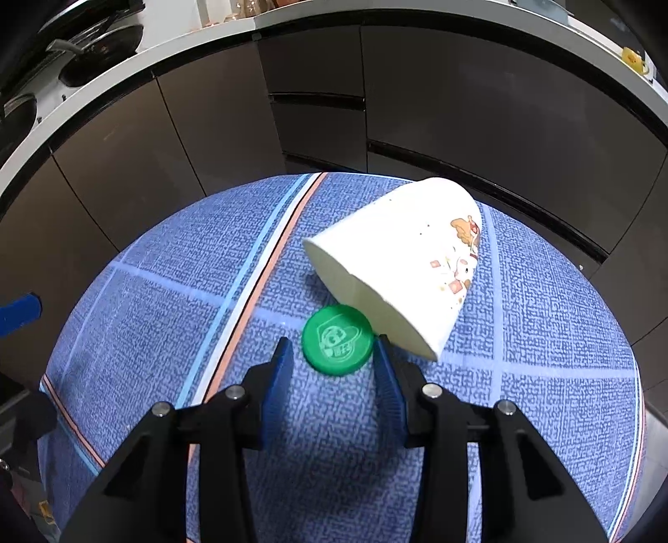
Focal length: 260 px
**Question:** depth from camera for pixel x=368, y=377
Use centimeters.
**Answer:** about 12.0 centimeters

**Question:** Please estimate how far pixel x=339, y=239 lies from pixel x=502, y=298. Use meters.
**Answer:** about 0.109 meters

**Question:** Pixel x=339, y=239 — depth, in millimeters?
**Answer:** about 116 millimeters

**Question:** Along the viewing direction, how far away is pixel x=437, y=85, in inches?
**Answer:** about 14.8 inches

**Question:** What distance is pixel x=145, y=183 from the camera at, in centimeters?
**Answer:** about 50.1 centimeters

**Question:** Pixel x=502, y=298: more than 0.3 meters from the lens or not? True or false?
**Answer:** false

